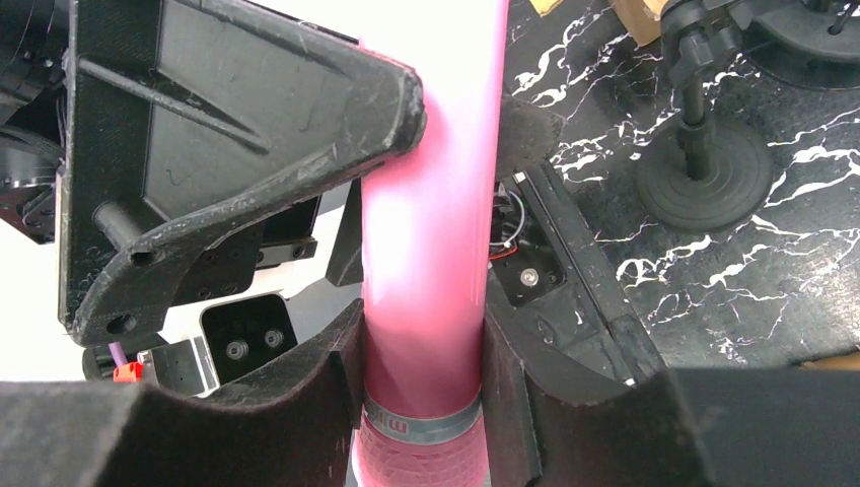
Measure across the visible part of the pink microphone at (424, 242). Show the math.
Real size ~ 3.1 cm
Edges: (364, 242), (488, 244)
Apparent size = sqrt((488 - 364)**2 + (244 - 242)**2) = 124 px
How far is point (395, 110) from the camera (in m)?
0.072
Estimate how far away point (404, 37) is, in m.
0.086
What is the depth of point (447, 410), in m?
0.117
